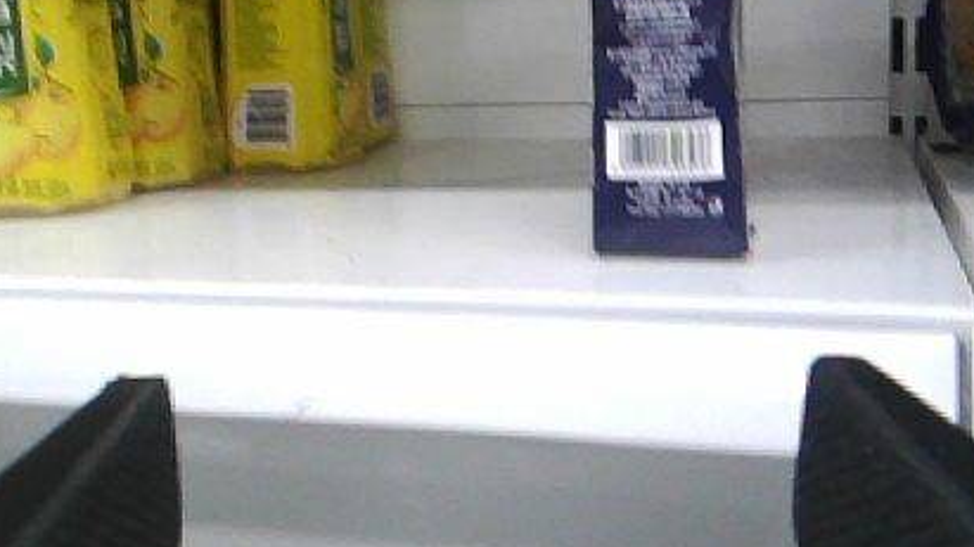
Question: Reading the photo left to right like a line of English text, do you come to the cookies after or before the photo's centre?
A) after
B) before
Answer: A) after

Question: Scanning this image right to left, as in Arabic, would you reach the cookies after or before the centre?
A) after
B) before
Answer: B) before

